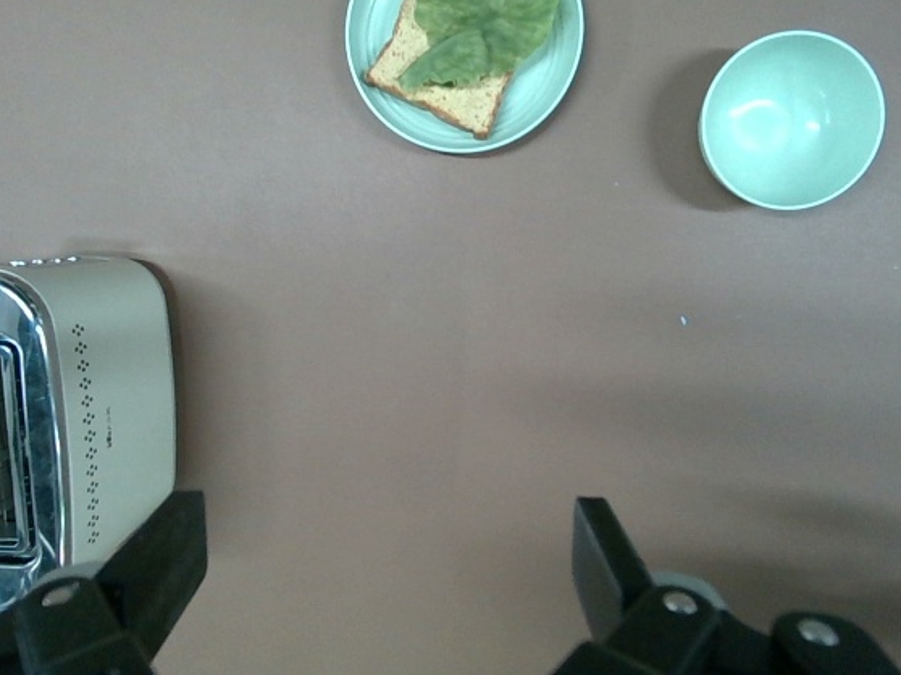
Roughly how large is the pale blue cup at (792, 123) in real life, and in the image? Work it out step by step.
Real size ≈ 13.9 cm
Opposite edges: (792, 31), (792, 209)
Size in the image = 209 - 31 = 178 px
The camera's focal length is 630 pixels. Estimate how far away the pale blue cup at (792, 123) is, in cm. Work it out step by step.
Distance = focal length × real size / size in the image = 630 × 13.9 / 178 = 49.2 cm
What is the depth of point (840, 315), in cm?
54.5
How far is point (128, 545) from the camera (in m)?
0.12
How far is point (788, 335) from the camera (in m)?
0.55
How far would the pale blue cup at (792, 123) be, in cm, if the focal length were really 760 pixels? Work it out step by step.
Distance = focal length × real size / size in the image = 760 × 13.9 / 178 = 59.3 cm
